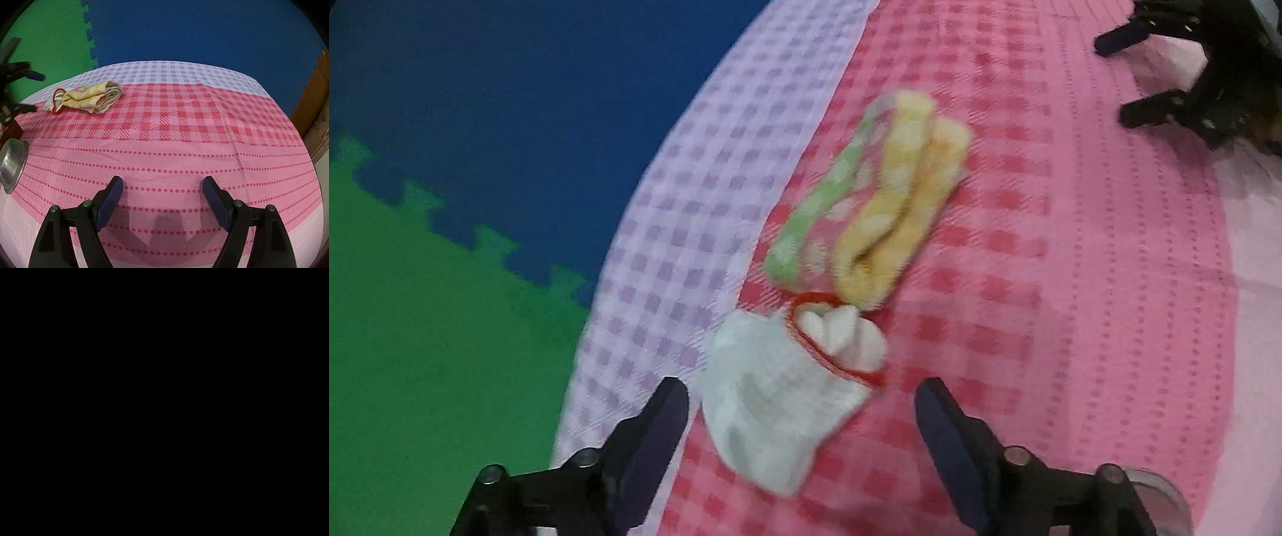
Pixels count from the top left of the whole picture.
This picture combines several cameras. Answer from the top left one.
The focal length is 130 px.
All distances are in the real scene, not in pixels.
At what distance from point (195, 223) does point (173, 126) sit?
114 millimetres

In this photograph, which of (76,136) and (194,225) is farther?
(76,136)

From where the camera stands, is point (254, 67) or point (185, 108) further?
point (254, 67)

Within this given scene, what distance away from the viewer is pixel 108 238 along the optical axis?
0.261ft

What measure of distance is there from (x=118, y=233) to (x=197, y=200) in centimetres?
7.7

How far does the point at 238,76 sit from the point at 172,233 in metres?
0.396

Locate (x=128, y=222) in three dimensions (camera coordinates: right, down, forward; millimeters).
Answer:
(-30, 70, 91)

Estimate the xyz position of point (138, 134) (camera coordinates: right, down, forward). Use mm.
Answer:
(-29, -9, 153)

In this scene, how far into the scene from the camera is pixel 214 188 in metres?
0.088

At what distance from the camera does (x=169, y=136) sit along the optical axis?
149 millimetres

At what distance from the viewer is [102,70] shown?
0.984 feet

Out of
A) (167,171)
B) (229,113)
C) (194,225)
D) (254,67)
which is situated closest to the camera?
(194,225)

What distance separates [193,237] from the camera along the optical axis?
0.082 meters

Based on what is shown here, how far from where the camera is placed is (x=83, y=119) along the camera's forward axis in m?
0.175

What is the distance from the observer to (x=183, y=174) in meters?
0.120

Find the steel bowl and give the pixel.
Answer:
(12, 162)

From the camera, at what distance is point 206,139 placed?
14.5 cm

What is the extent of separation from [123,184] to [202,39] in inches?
15.03
